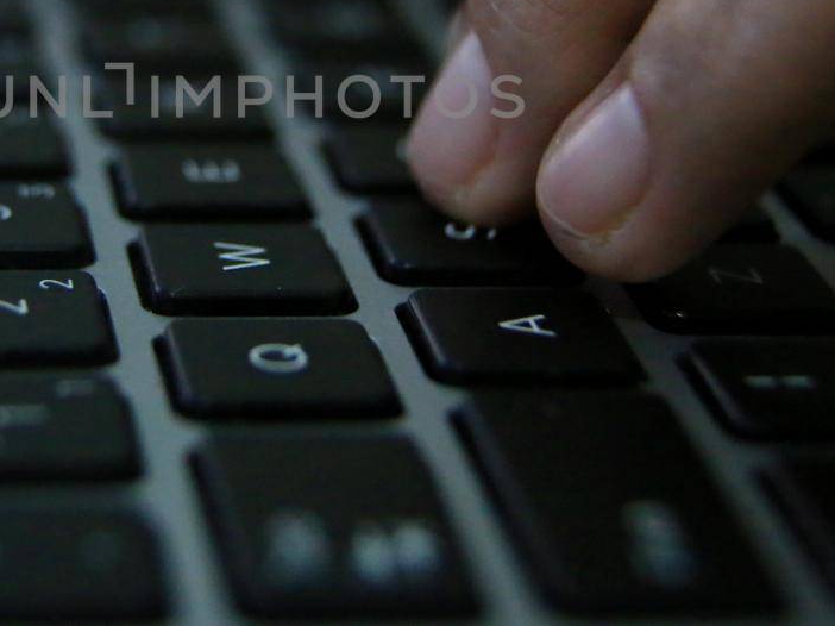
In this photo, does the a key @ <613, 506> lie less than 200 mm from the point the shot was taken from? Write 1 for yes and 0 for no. 1
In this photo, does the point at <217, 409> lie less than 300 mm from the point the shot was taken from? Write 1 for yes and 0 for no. 1
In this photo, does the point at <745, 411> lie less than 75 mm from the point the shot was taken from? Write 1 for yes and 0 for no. 0
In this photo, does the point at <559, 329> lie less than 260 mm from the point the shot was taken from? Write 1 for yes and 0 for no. 1
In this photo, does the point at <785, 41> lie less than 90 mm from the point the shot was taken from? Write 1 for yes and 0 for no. 0
